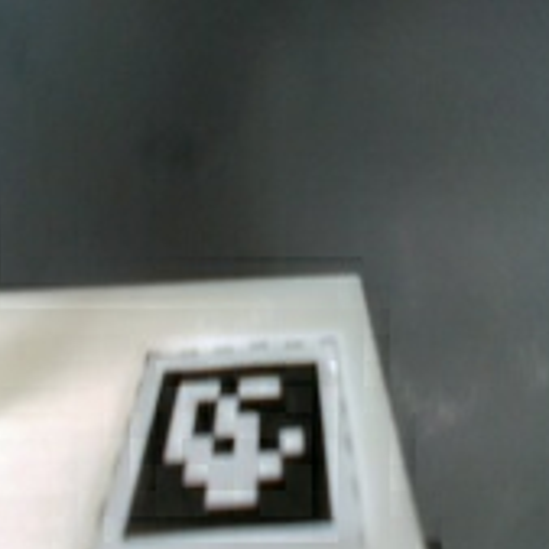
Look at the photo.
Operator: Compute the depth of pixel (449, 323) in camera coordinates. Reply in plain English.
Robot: Seen from the camera, pixel (449, 323) lies at a depth of 143 millimeters.
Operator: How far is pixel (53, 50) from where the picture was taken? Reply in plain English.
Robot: Pixel (53, 50) appears at a camera distance of 128 millimeters.
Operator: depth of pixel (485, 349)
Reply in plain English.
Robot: The distance from the camera to pixel (485, 349) is 144 millimeters.
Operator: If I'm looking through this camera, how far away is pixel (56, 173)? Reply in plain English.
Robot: Pixel (56, 173) sits 135 millimeters from the camera.
